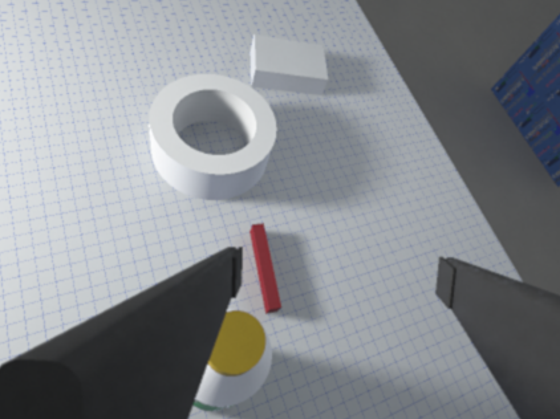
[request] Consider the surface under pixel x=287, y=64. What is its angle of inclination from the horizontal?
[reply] around 0°
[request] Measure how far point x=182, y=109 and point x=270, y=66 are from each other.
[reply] around 118 millimetres
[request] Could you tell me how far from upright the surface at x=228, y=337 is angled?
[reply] around 90°
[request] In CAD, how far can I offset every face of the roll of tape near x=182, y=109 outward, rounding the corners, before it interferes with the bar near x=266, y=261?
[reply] around 39 millimetres
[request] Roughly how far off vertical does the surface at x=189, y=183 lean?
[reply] around 0°
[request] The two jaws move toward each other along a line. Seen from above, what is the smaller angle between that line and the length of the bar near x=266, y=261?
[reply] around 74°
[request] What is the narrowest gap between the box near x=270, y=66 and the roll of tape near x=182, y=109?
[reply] around 44 millimetres
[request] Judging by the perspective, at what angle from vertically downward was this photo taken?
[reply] around 30°
